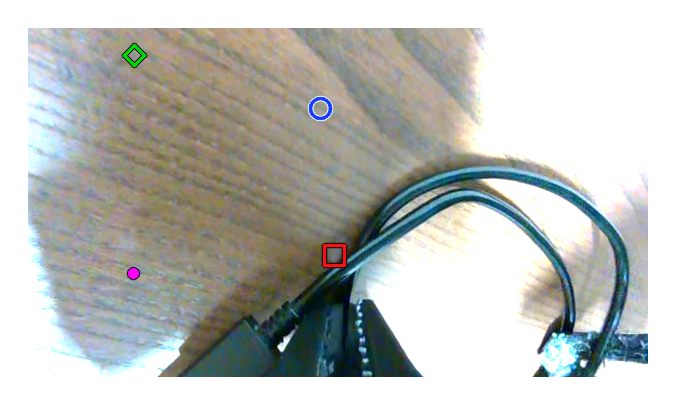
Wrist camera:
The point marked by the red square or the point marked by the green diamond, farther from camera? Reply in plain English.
The point marked by the red square.
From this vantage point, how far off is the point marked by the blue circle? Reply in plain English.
Maybe 7.9 cm.
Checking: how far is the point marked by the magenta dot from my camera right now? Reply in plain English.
The point marked by the magenta dot sits about 7.3 cm away.
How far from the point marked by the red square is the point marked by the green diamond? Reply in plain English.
I'd say 6.3 cm.
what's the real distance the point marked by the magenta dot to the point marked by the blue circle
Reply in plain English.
5.5 cm or so.
